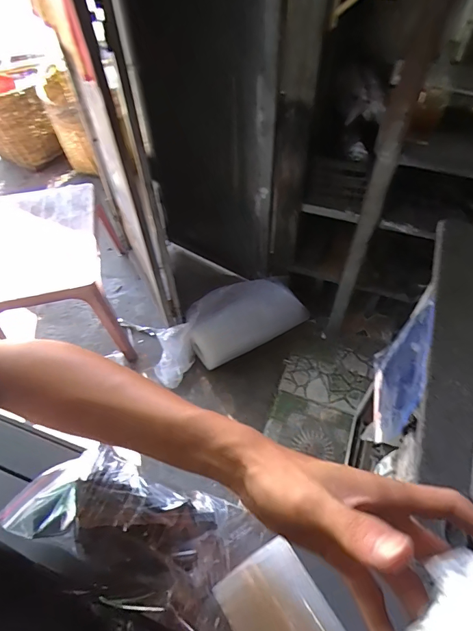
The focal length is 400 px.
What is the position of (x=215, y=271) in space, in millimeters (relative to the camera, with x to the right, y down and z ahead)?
(-116, -239, 2186)

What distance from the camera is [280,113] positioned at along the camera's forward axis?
1369 millimetres

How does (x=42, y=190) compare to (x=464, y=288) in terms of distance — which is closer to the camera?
(x=464, y=288)

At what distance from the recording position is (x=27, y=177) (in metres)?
2.122

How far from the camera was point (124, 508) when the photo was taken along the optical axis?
0.391 m

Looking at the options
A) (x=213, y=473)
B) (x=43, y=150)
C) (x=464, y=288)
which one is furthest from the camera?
(x=43, y=150)

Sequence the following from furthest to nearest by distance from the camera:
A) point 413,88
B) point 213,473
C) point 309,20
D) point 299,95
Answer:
point 299,95
point 309,20
point 413,88
point 213,473

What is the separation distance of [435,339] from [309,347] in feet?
3.782

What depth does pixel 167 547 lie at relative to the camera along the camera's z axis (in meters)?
0.381

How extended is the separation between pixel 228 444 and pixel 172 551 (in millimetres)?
182

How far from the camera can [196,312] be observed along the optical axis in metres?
1.707

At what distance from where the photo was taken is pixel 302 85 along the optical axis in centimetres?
126.7

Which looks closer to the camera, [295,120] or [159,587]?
[159,587]

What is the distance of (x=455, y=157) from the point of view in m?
1.114

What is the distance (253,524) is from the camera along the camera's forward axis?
41.7 centimetres

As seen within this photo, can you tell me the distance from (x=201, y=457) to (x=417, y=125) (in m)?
1.085

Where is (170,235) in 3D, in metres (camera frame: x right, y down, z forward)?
(-0.359, -0.433, 2.169)

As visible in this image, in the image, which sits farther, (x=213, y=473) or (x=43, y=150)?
(x=43, y=150)

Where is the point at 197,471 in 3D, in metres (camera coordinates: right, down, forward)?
(-0.029, 0.115, 0.296)

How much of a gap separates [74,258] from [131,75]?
2.427ft

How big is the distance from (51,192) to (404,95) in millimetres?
1281

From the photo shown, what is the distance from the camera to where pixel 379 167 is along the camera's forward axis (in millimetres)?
1138

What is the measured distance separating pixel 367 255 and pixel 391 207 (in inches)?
13.13
